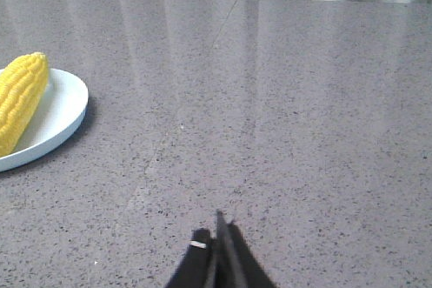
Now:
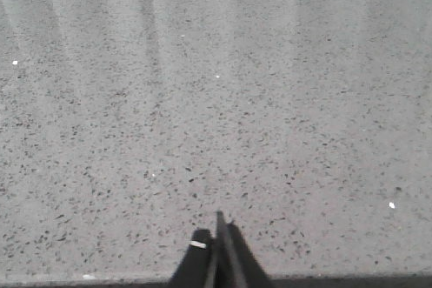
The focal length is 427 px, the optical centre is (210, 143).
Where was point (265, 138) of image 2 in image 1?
[357, 266]
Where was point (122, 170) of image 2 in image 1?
hidden
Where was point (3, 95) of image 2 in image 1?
[147, 177]
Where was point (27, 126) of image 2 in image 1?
[166, 215]
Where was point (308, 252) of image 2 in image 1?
out of view
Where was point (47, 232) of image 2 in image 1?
out of view
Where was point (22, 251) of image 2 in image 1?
out of view
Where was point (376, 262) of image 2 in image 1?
out of view
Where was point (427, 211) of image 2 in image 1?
out of view
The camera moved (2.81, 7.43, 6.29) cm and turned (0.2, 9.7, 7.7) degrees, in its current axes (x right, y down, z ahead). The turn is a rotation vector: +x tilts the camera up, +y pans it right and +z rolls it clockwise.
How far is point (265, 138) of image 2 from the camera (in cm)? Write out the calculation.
Same point in image 1: (357, 266)
Lens distortion: small
Corrected for the turn = (357, 266) rotated by (-0.2, -9.7, -7.7) degrees = (295, 247)
Parallax in y = 247 − 138 = 109 px
Pixels from centre = 247 − 143 = 104 px
Depth = (focal length × move down − pixels from centre × move ahead) ÷ parallax = (427 × 7.43 − 104 × 6.29) ÷ 109 = (3172.61 − 654.16) ÷ 109 = 2518.45 ÷ 109 = 23.1 cm
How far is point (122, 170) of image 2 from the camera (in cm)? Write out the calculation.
Same point in image 1: hidden, so can't triangulate
Estimated depth ≈ 22.0 cm
